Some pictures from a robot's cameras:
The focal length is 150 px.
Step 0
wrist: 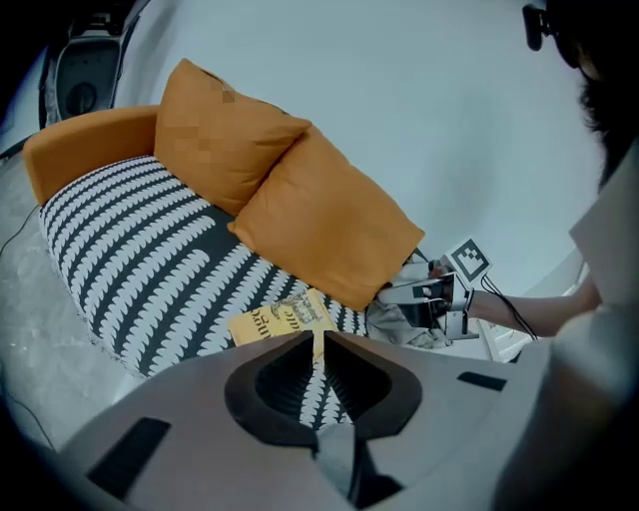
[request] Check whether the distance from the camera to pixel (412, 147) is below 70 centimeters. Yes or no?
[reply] yes
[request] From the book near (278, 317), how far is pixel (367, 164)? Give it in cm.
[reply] 53.4 centimeters
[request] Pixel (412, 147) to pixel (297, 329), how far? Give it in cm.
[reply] 63.6 centimeters
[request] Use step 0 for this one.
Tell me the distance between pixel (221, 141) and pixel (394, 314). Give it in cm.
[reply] 71.5 centimeters
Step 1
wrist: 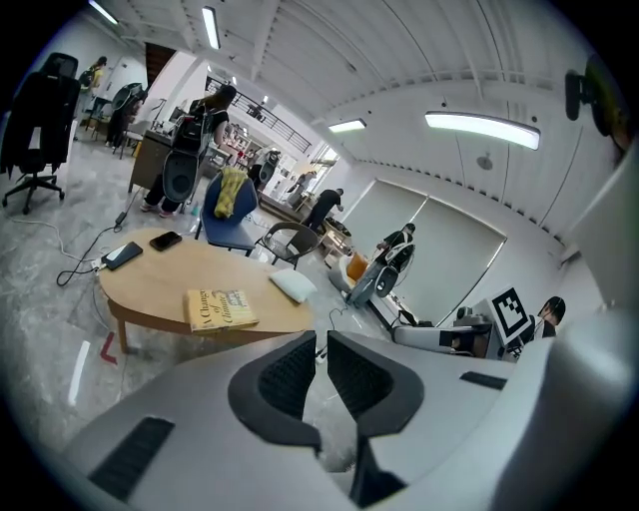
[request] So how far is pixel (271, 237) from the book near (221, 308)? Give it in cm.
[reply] 119.6 centimeters
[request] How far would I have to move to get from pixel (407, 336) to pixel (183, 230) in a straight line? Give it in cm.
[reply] 195.6 centimeters
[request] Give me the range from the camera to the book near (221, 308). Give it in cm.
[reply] 46.5 centimeters
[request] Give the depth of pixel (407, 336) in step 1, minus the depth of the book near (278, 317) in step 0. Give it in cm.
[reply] -15.0 centimeters
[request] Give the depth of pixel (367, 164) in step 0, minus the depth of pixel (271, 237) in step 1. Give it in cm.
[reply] -112.4 centimeters
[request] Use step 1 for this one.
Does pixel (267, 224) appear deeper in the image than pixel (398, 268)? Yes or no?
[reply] yes
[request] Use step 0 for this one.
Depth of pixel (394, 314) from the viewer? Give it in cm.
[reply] 48.7 centimeters
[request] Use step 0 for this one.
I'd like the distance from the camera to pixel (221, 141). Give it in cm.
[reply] 26.3 centimeters
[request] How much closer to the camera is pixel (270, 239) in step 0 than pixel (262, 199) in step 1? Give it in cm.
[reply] 355.5 centimeters
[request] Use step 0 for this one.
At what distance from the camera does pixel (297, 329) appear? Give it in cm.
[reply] 32.2 centimeters
